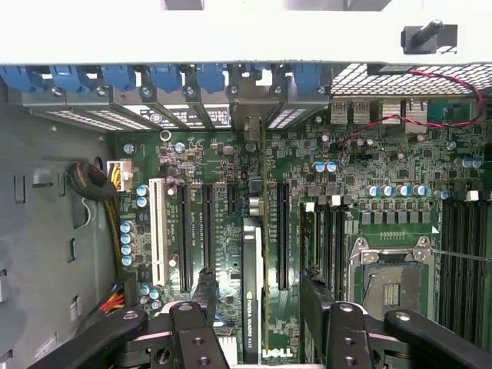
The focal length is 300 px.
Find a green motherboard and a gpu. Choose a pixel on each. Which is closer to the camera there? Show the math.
Green motherboard: pixel (383, 164), depth ≈ 25.5 cm
Gpu: pixel (252, 260), depth ≈ 18.4 cm
Depths: 18.4 < 25.5
Answer: gpu
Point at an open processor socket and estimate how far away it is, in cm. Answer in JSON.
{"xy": [388, 281], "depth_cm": 26.0}
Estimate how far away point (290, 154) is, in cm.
25.2
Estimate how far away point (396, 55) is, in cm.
10.1
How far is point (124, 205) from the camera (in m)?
0.249
